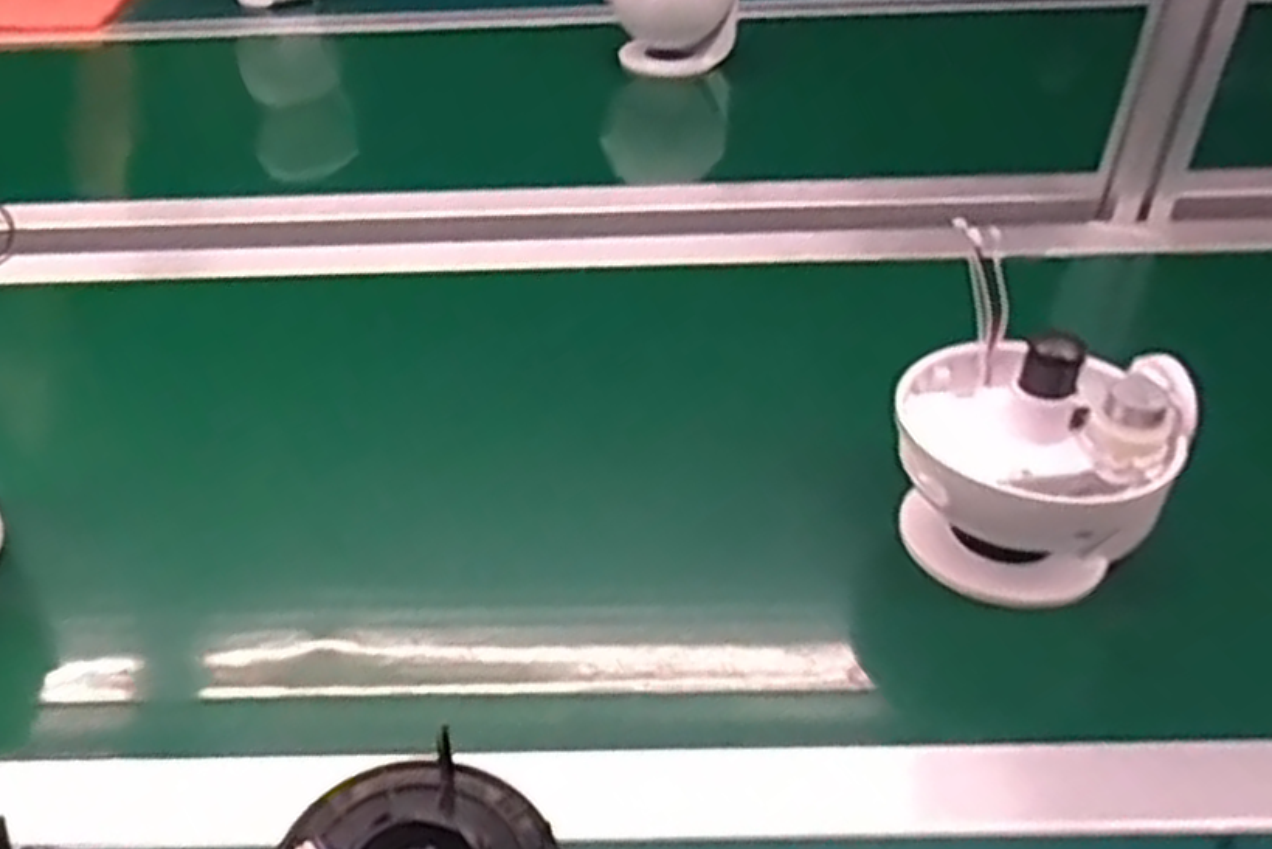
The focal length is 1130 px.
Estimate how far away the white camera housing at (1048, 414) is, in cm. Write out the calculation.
Opposite edges: (955, 221), (1070, 603)
Physical size ≈ 18.2 cm
Apparent size = √((1070 - 955)² + (603 - 221)²) = 399 px
Depth = focal length · physical size / apparent size = 1130 · 18.2 / 399 = 51.5 cm
